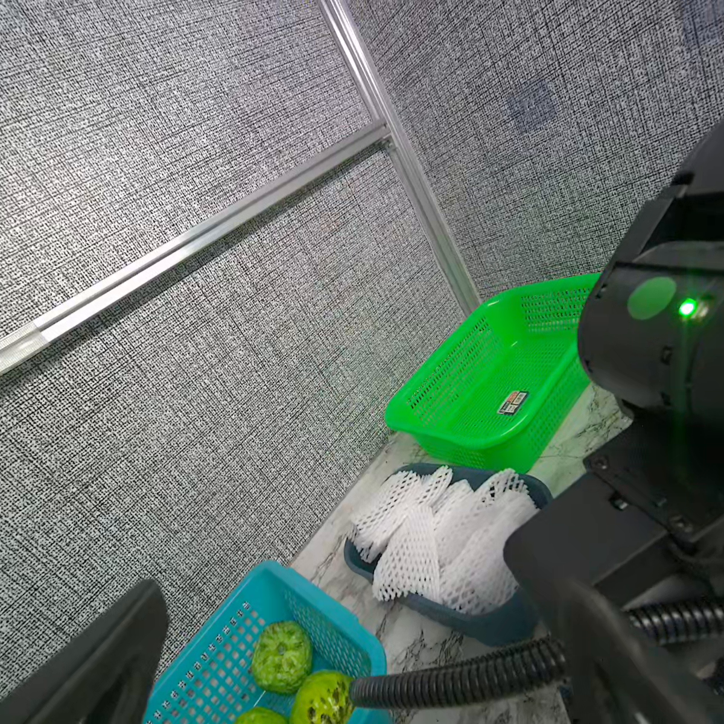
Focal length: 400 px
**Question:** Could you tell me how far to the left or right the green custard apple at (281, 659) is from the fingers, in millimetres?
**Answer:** 76 to the left

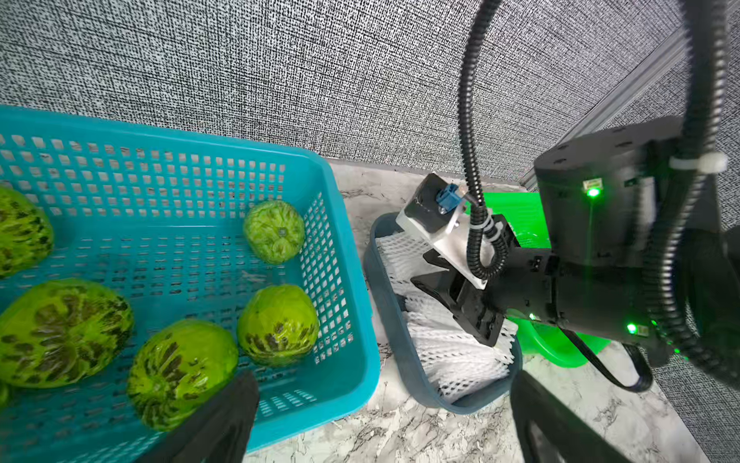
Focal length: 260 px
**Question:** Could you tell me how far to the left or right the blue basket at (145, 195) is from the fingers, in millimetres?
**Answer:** 244 to the left

